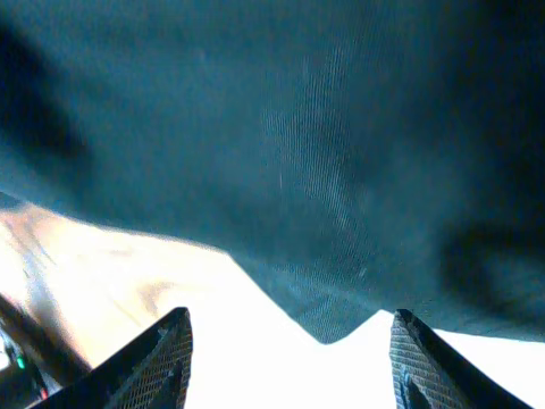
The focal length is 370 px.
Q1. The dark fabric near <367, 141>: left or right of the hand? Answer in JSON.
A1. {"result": "right"}

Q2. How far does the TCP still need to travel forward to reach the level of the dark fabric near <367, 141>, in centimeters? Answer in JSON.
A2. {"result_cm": 4.7}

